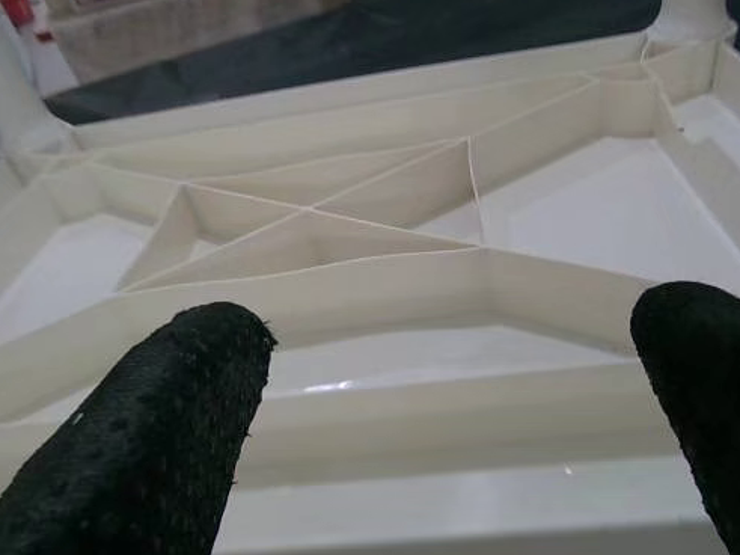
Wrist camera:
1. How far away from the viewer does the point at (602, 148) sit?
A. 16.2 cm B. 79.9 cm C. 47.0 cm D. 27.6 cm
D
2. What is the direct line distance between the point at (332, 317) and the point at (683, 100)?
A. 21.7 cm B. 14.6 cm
A
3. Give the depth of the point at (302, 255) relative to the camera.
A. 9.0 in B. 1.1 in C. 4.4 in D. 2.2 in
A
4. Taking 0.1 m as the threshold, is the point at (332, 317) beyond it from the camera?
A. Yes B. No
A
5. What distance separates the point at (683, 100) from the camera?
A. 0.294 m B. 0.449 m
A
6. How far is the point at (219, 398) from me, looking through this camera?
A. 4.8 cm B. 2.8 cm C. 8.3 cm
C
